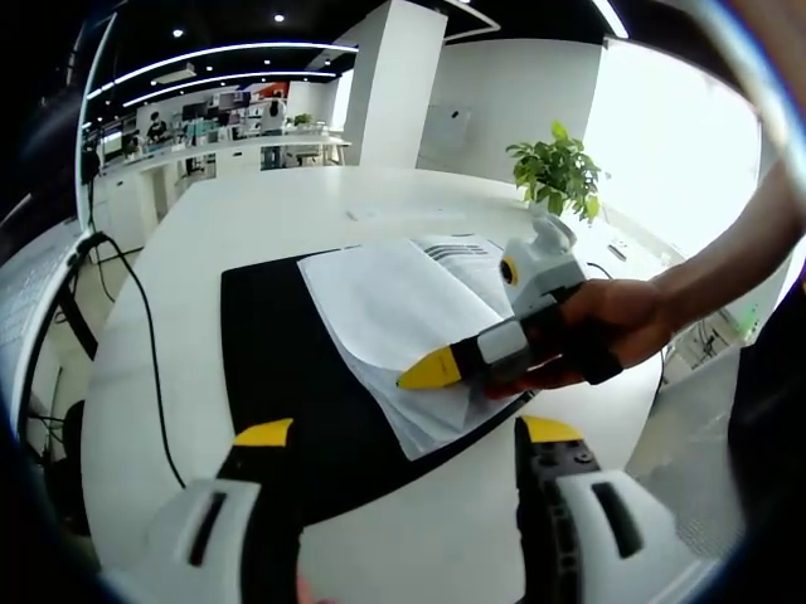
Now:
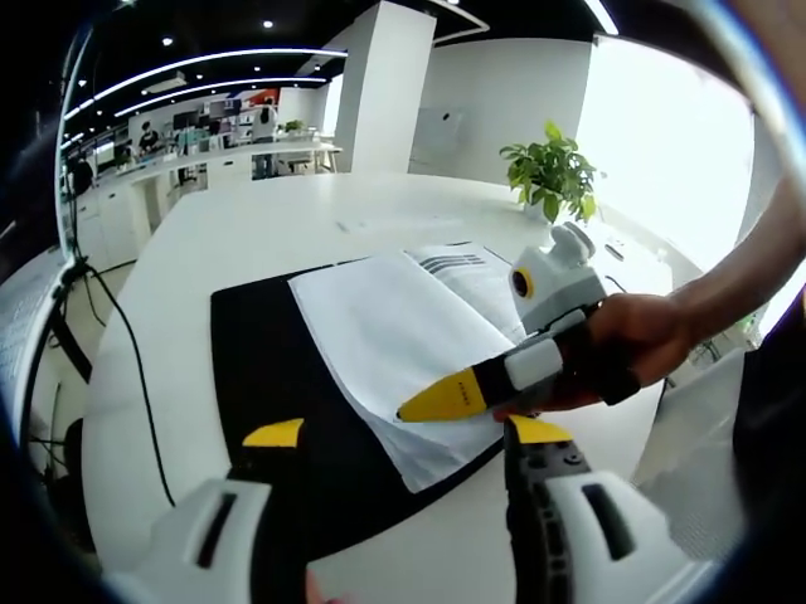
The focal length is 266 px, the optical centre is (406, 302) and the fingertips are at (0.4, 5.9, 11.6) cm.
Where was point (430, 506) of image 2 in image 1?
[428, 472]
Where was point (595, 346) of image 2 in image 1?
[568, 327]
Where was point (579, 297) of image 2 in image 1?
[557, 281]
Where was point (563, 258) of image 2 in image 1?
[545, 247]
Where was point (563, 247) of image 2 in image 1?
[544, 237]
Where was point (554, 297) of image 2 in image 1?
[534, 282]
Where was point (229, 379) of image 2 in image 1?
[237, 351]
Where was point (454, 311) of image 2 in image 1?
[455, 295]
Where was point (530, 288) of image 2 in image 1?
[515, 275]
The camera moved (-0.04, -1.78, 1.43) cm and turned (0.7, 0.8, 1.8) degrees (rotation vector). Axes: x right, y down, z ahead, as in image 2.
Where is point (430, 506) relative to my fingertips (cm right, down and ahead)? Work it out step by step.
Match in image 1: (428, 472)
Lens distortion: too large to triangulate
Depth ~ 14.5 cm
Right of the camera ~ 1.7 cm
Down from the camera ~ 14.4 cm
Offset = (right, down, depth) - fingertips = (1.7, 14.4, 14.5) - (0.4, 5.9, 11.6) = (1.3, 8.5, 2.9) cm
Would closing now pinch that exact spot? no
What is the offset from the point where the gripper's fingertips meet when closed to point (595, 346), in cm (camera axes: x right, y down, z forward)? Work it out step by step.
Match in image 1: (568, 327)
Lens distortion: too large to triangulate
Depth ~ 15.0 cm
Right of the camera ~ 13.2 cm
Down from the camera ~ 3.1 cm
Offset = (right, down, depth) - fingertips = (13.2, 3.1, 15.0) - (0.4, 5.9, 11.6) = (12.8, -2.8, 3.4) cm
Would closing now pinch that exact spot? no
